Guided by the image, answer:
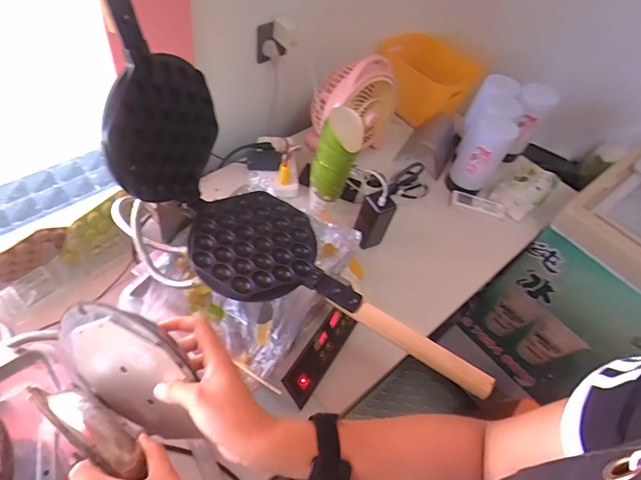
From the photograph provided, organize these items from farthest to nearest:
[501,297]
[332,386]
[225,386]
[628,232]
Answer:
[501,297] → [628,232] → [332,386] → [225,386]

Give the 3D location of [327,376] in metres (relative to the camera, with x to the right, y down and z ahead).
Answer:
(0.010, 0.239, 0.726)

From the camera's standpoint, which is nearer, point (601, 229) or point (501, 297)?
point (601, 229)

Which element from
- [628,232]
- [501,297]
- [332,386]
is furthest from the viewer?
[501,297]

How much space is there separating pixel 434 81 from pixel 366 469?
94.2 centimetres

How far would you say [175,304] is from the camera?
676 millimetres

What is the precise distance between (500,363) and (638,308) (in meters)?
0.455

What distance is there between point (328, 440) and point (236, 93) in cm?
91.4

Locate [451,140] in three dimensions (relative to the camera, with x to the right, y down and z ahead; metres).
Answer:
(0.348, -0.268, 1.149)

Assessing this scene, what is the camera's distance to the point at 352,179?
1.006 meters

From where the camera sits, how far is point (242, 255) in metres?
0.595

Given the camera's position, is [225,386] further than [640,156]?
No

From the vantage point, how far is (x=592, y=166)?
4.380ft

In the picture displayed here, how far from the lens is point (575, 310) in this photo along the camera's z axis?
1022mm

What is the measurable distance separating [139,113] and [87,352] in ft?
0.953

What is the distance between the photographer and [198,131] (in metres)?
0.583

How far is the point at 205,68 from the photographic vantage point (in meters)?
1.014

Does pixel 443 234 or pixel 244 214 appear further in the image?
pixel 443 234

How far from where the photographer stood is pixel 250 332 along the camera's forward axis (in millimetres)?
637

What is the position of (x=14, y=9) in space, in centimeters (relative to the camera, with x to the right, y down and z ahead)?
(-146.8, -110.8, 184.9)

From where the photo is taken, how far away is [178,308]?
2.224 feet

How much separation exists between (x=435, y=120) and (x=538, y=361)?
71.2 cm

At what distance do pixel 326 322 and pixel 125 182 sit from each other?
0.373 meters
